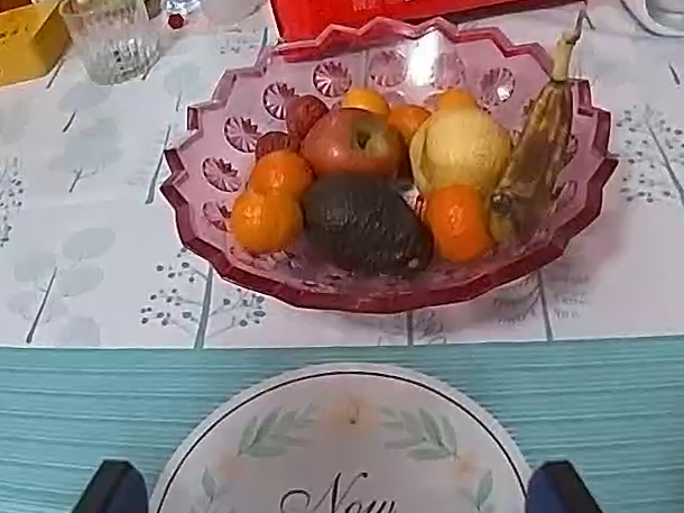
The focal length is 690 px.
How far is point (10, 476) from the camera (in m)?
0.371
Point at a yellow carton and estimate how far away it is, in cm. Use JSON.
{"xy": [11, 46], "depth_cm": 64.8}
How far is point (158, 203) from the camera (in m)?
0.505
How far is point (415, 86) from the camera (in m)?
0.496
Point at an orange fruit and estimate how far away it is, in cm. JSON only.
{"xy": [267, 219], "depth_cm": 38.1}
